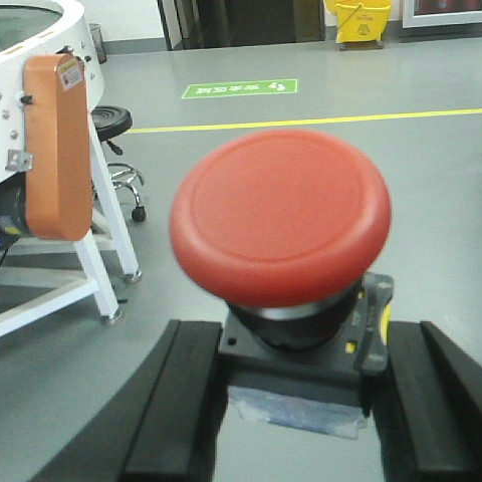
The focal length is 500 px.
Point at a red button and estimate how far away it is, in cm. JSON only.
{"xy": [280, 215], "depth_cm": 8.9}
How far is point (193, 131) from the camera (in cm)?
286.0
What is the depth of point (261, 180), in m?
0.10
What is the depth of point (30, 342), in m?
1.56
